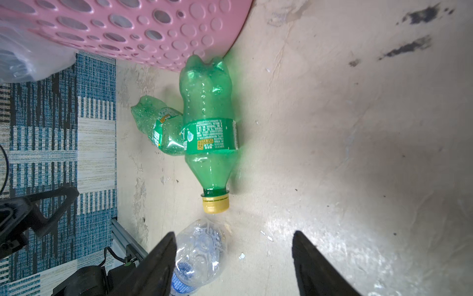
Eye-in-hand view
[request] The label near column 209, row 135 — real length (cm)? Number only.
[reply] 5.6
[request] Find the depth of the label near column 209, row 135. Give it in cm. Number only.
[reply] 16.7
